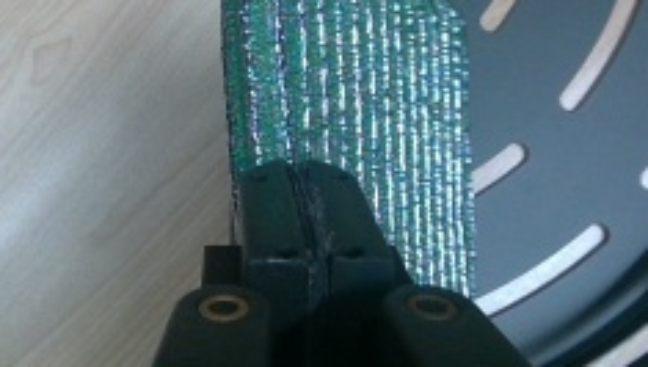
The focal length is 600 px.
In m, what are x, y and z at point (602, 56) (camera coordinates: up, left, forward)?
(0.046, -0.100, 0.234)

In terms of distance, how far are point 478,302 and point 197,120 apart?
119 mm

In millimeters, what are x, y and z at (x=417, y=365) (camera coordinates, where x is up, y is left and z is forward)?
(-20, -10, 66)

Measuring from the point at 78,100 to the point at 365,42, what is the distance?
0.12 meters

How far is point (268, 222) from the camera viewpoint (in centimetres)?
8.9

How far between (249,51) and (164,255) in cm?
11.6

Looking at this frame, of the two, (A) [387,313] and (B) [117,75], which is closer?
(A) [387,313]

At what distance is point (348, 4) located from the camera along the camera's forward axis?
0.440ft

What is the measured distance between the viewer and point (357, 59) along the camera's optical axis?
0.448 ft

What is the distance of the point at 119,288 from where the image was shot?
0.672 ft

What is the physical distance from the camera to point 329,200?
0.325 feet

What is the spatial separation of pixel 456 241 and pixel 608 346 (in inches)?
3.32

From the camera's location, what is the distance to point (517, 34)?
231 mm

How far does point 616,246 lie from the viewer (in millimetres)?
228

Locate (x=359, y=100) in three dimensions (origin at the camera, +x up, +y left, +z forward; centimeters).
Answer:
(1.9, -0.8, 13.8)

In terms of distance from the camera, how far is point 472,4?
23.0 cm

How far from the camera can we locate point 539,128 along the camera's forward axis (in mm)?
229

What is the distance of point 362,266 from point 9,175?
0.17m

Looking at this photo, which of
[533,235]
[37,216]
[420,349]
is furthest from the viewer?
[533,235]

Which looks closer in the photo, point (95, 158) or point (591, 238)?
point (95, 158)

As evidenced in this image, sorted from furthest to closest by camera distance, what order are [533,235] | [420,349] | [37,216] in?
1. [533,235]
2. [37,216]
3. [420,349]

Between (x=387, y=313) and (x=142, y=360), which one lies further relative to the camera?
(x=142, y=360)

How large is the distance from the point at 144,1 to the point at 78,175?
0.225 ft
